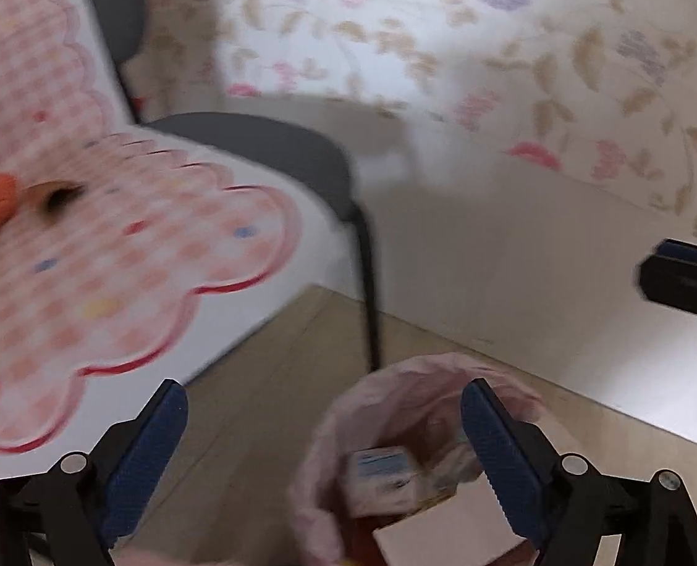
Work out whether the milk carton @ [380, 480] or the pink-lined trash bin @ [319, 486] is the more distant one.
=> the milk carton
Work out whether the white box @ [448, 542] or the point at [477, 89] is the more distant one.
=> the point at [477, 89]
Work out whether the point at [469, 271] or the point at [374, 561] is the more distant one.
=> the point at [469, 271]
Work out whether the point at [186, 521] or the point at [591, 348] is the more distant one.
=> the point at [591, 348]
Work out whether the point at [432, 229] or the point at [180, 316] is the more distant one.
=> the point at [432, 229]
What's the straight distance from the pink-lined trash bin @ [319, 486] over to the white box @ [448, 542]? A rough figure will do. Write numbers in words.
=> thirteen centimetres
